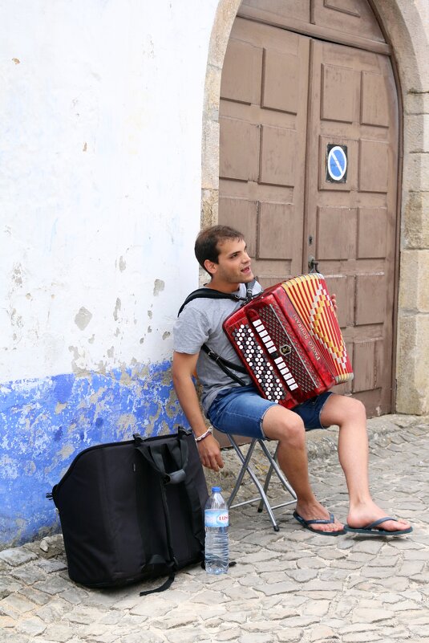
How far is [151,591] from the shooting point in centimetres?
374

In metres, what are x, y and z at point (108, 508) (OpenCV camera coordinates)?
(-0.41, 0.72, 3.69)

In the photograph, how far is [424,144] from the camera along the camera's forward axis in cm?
670

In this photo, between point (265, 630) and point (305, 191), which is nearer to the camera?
point (265, 630)

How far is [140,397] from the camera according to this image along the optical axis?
4633 millimetres

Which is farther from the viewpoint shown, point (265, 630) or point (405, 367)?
point (405, 367)

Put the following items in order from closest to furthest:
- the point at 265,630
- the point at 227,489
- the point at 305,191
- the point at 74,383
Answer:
the point at 265,630 < the point at 74,383 < the point at 227,489 < the point at 305,191

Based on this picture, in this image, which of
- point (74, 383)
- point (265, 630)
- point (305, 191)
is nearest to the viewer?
point (265, 630)

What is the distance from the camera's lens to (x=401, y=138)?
6.80m

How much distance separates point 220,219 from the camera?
540 cm

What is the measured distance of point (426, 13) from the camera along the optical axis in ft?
21.9

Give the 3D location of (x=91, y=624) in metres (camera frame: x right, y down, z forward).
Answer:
(-0.44, 1.09, 3.46)

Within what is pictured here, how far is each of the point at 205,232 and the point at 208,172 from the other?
55 cm

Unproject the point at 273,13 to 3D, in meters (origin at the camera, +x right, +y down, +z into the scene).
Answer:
(0.36, -1.84, 5.74)

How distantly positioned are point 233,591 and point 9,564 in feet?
3.06

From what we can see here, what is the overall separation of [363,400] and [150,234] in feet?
8.69

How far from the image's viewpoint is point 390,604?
11.8 feet

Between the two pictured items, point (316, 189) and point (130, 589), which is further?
point (316, 189)

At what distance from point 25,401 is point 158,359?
0.86 m

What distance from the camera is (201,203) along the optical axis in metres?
4.93

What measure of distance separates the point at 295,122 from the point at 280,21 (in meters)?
0.61

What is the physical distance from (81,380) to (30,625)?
120 cm

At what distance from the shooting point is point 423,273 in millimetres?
6793
